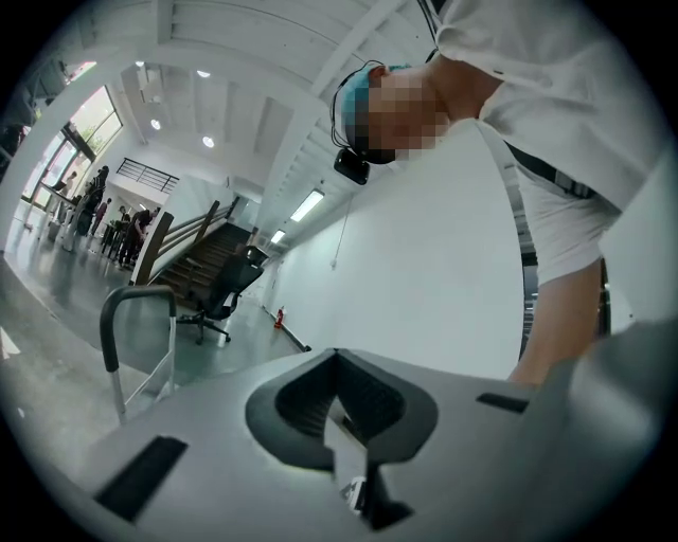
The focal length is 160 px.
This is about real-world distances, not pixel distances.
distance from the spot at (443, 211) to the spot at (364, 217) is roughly 3 ft
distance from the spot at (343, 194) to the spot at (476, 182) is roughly 7 ft
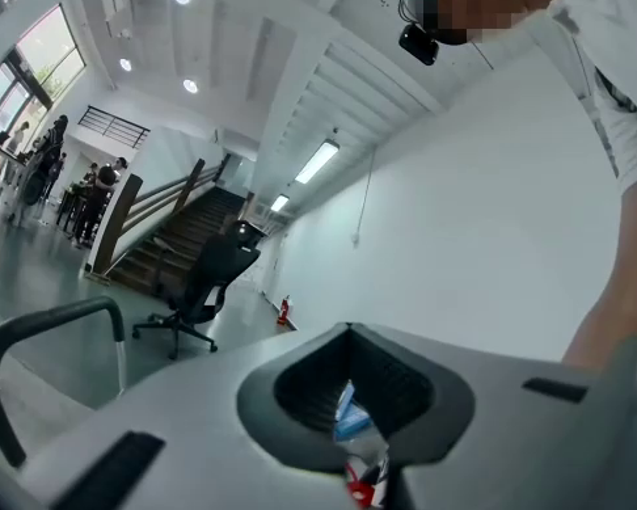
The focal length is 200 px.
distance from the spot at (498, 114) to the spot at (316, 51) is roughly 5 ft
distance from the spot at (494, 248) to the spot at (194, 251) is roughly 12 ft
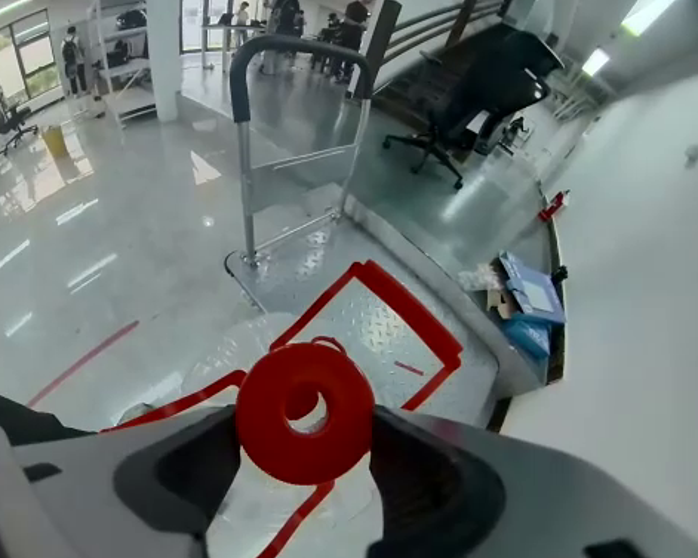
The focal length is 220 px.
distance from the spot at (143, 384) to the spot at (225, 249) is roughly 2 ft
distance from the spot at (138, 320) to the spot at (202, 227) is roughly 2 ft
